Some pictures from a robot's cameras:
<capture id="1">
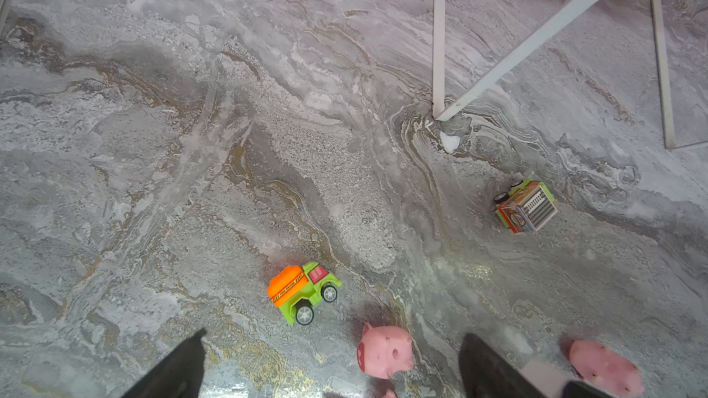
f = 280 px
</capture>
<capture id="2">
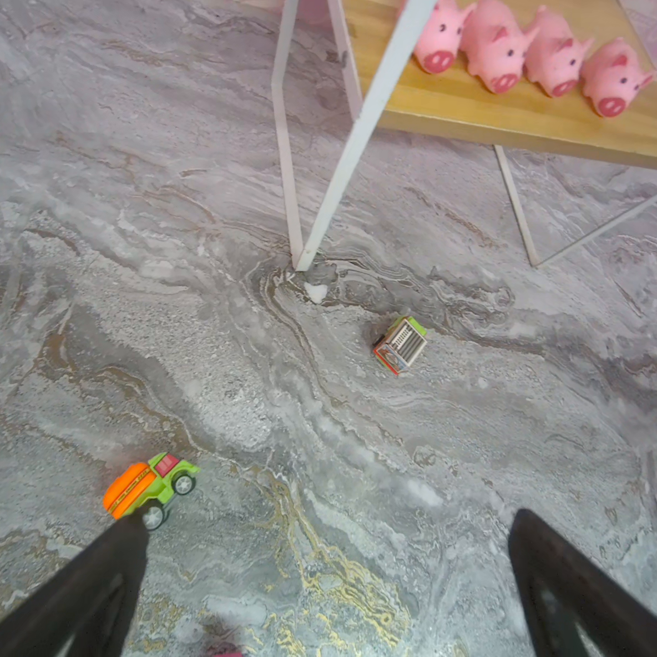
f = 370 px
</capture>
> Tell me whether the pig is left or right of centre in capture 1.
Right
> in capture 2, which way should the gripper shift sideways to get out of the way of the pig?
Left
